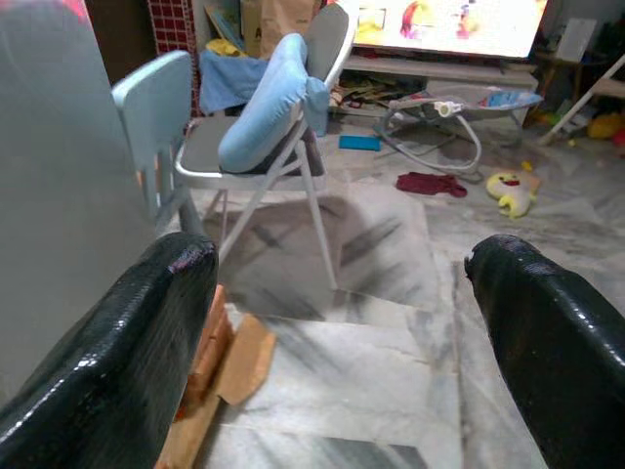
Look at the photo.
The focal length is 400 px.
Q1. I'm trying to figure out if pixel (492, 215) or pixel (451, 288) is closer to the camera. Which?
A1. pixel (451, 288)

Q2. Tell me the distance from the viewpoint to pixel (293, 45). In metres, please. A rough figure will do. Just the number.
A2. 0.98

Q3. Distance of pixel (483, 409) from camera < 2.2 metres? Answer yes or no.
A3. yes

